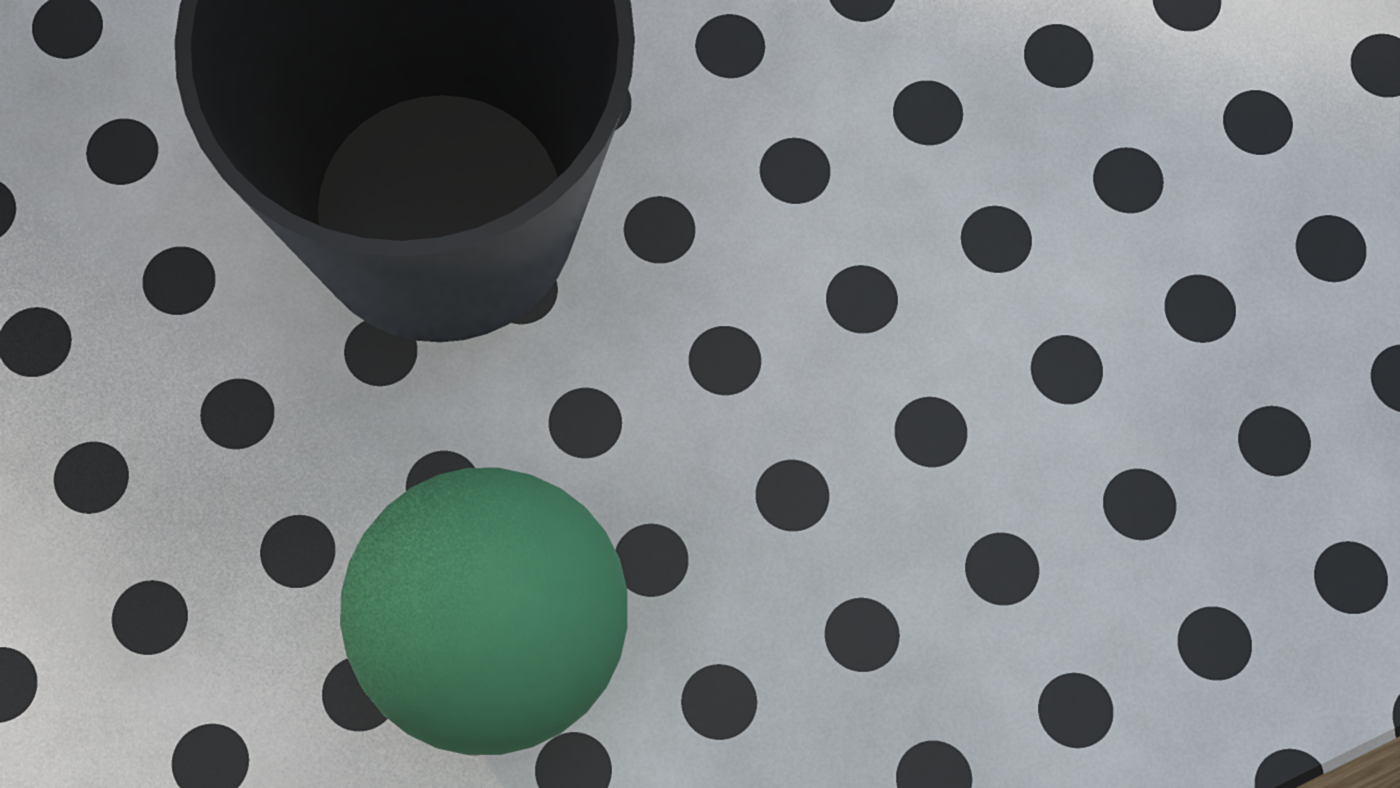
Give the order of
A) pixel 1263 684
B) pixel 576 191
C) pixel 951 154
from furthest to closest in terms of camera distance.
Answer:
pixel 951 154 → pixel 1263 684 → pixel 576 191

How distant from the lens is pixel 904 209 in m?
0.531

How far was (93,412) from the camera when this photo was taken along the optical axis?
0.512 m

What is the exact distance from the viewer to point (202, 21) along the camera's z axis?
446 mm

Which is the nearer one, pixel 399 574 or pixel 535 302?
pixel 399 574

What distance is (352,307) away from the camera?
50.5 cm

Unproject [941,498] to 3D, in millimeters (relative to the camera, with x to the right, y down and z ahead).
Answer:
(52, 22, 512)

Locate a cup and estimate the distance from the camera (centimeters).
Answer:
(412, 141), 52.8 centimeters

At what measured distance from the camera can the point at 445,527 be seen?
45.2 cm

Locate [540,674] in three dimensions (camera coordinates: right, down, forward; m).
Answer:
(-0.030, 0.053, 0.450)

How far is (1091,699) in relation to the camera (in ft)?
1.642

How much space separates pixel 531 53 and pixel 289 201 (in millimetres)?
59

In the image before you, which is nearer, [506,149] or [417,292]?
[417,292]

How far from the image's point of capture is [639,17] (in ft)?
1.779

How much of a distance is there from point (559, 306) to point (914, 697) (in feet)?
0.374

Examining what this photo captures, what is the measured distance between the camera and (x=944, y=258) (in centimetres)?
52.8

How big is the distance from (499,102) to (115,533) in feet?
0.410

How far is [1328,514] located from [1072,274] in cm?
7.6
